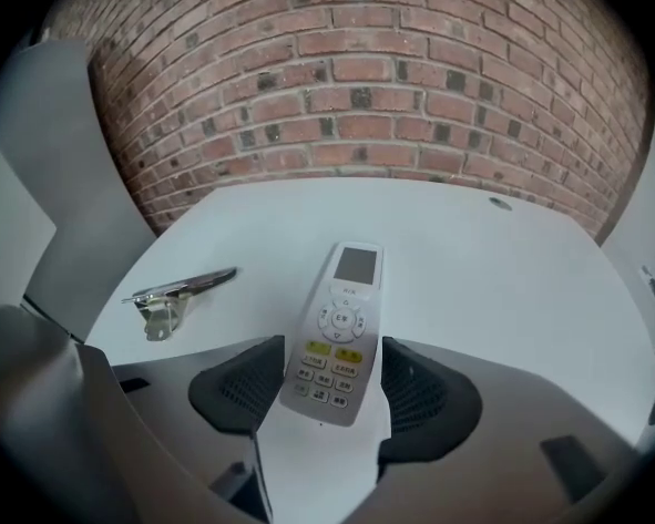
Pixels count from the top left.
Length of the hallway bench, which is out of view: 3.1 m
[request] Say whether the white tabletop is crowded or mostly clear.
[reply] The tabletop is mostly clear.
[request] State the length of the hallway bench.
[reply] The hallway bench is 3.1 m long.
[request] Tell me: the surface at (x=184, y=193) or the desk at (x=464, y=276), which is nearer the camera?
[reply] The desk at (x=464, y=276)
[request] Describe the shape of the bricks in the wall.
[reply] The bricks are rectangular.
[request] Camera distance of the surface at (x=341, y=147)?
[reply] 31.7 cm
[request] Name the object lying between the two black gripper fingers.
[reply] A white remote control.
